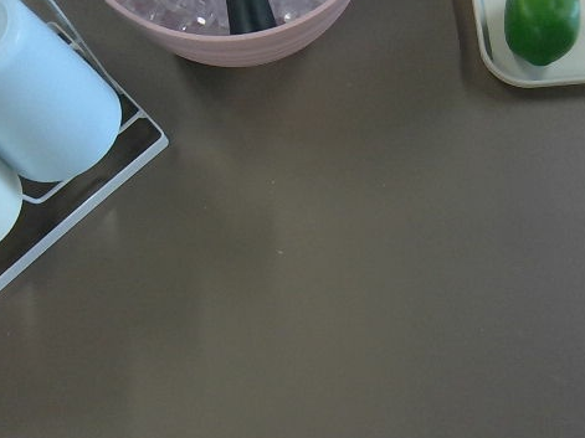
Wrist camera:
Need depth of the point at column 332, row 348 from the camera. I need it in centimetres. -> 38.4 centimetres.
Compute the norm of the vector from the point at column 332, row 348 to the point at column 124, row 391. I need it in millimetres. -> It's about 141 millimetres.
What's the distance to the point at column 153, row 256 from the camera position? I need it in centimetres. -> I'd estimate 40.5 centimetres.
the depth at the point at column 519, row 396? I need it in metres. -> Its depth is about 0.372 metres.
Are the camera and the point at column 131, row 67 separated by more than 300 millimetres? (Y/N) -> Y.
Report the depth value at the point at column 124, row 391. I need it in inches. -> I'd estimate 15.0 inches.
